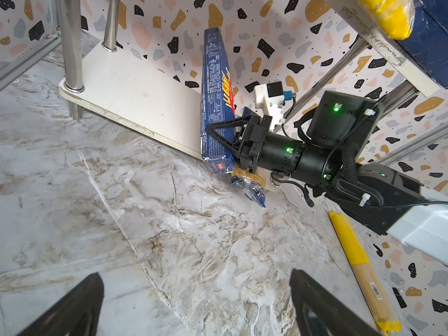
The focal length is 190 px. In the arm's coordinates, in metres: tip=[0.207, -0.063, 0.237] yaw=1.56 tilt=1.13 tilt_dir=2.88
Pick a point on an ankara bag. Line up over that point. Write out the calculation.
Ankara bag: pixel (249, 189)
Spot straight below the gripper: (119, 307)
Offset right in the image ≈ 0.198 m
Offset up in the image ≈ 0.184 m
Image right, in the arm's axes = (cos(yaw), sin(yaw)) = (cos(1.56), sin(1.56)) = (0.011, 1.000)
Image up, in the arm's axes = (-sin(yaw), cos(yaw)) = (-1.000, 0.011)
Move = offset right × image right + offset up × image up = 0.198 × (0.011, 1.000) + 0.184 × (-1.000, 0.011) = (-0.182, 0.200) m
New position = tip + move = (0.207, -0.063) + (-0.182, 0.200) = (0.025, 0.137) m
Distance to move = √((-0.182)² + 0.200²) = 0.270 m
Lined up before the move (within 0.02 m)? 0.270 ≥ 0.02, so no
